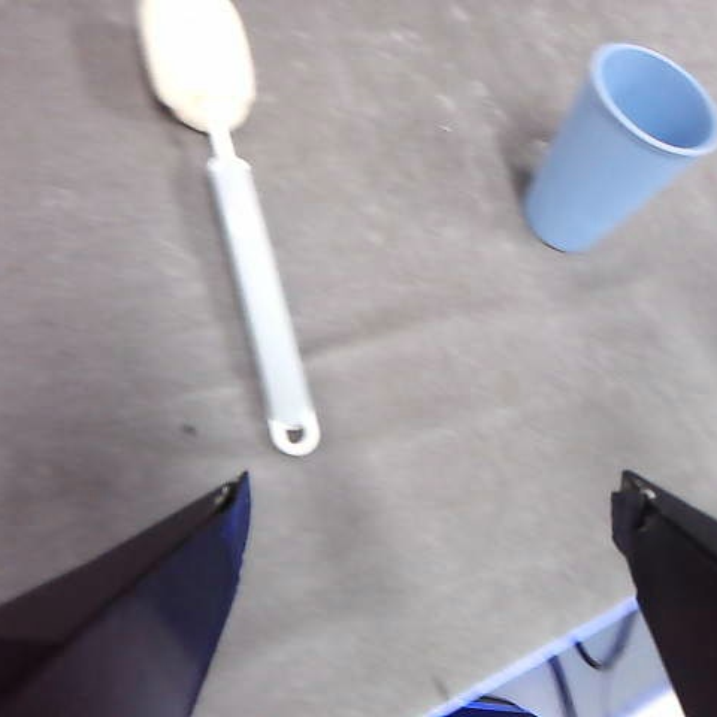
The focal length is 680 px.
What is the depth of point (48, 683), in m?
0.073
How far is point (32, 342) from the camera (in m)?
0.299
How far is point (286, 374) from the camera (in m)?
0.319
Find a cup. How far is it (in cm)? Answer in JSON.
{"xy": [616, 148], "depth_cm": 35.3}
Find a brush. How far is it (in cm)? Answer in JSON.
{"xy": [245, 224], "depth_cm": 34.5}
